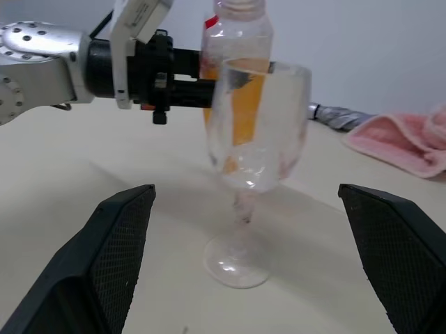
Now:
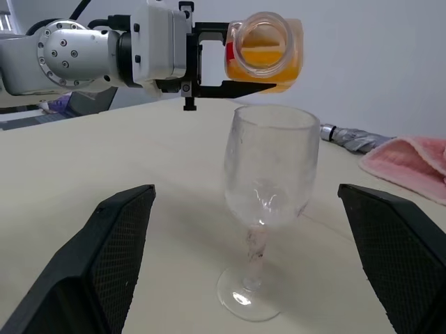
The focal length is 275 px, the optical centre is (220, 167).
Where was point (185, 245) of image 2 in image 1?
[169, 216]
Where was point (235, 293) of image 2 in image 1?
[222, 263]
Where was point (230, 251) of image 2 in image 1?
[216, 221]
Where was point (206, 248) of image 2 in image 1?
[191, 218]
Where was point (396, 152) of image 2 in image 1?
[379, 129]
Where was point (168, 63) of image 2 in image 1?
moved
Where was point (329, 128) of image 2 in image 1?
[314, 106]
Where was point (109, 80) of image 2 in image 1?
moved
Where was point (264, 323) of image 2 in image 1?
[252, 289]
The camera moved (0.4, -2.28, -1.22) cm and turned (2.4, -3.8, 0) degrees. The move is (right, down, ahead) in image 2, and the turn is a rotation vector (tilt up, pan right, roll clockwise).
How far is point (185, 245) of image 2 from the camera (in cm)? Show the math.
Same point in image 1: (169, 216)
Lens distortion: small
Without the rotation = (169, 216) rotated by (-2.4, 3.8, 0) degrees = (187, 227)
Disparity in y = 227 - 245 = -18 px
Pixels from centre = 227 - 167 = 60 px
Depth = (focal length * move down - pixels from centre * move ahead) / disparity = (275 * (-2.28) - 60 * (-1.22)) / (-18) = (-627 - (-73.2)) / (-18) = -553.8 / (-18) = 30.8 cm
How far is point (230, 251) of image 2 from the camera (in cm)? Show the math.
Same point in image 1: (216, 221)
Lens distortion: small
Without the rotation = (216, 221) rotated by (-2.4, 3.8, 0) degrees = (234, 233)
Disparity in y = 233 - 251 = -18 px
Pixels from centre = 233 - 167 = 66 px
Depth = (focal length * move down - pixels from centre * move ahead) / disparity = (275 * (-2.28) - 66 * (-1.22)) / (-18) = (-627 - (-80.52)) / (-18) = -546.48 / (-18) = 30.4 cm
